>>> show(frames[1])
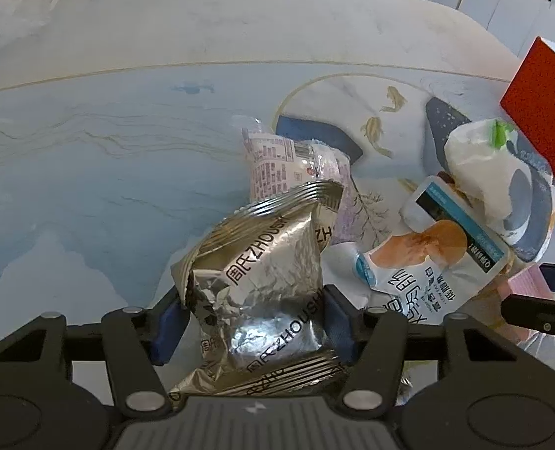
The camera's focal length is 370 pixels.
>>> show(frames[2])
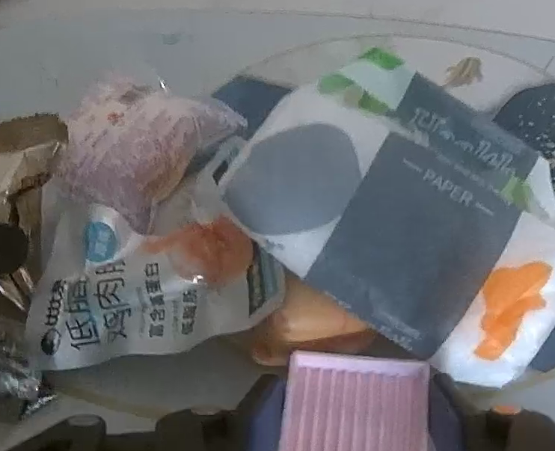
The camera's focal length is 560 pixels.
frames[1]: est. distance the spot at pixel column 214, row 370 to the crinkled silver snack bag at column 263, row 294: 3.5 centimetres.
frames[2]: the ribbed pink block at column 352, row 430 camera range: 13.3 centimetres.
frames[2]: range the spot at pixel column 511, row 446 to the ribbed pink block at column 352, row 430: 6.1 centimetres.
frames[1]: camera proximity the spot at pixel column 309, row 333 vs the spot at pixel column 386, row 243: The spot at pixel column 309, row 333.
